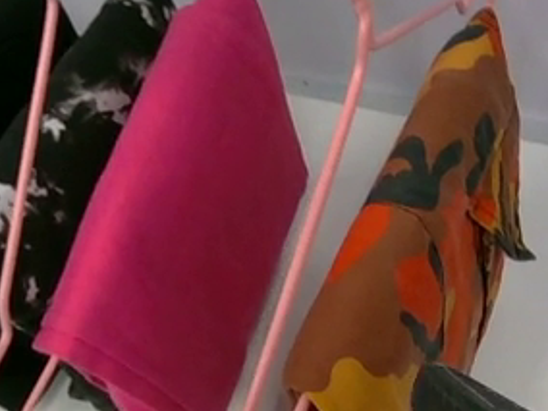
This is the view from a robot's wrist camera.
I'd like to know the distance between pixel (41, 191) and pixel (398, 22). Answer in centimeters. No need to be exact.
41 cm

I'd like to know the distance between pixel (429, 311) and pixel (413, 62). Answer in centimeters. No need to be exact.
44 cm

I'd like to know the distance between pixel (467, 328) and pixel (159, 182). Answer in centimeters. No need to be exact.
18 cm

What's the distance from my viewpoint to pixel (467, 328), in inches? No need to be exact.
16 in

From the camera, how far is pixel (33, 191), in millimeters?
410 mm

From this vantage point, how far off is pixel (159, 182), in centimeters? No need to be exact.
39 cm

